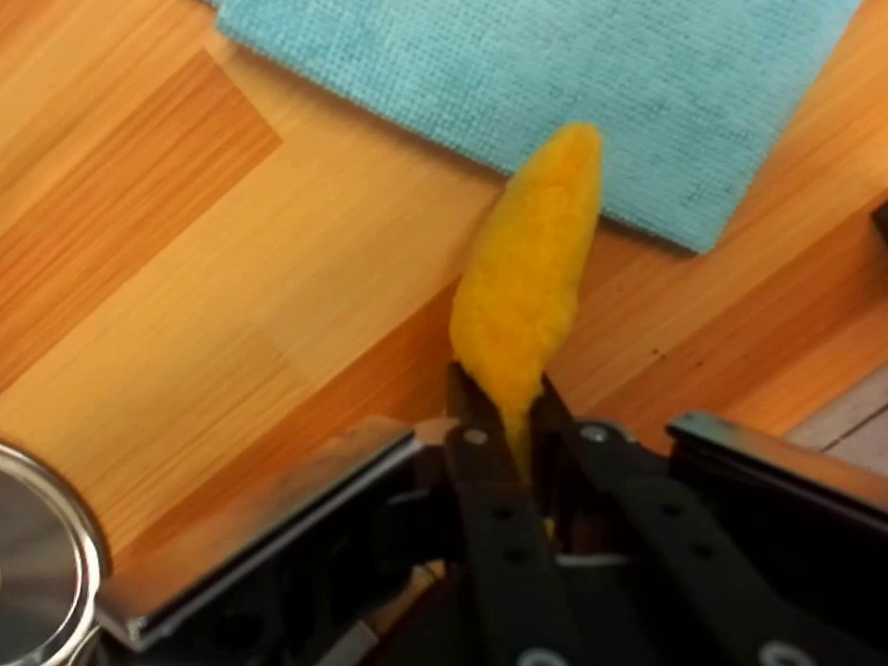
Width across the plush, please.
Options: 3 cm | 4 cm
3 cm
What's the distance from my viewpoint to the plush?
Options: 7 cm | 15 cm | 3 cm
15 cm
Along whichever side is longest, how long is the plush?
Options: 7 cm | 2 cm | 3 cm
7 cm
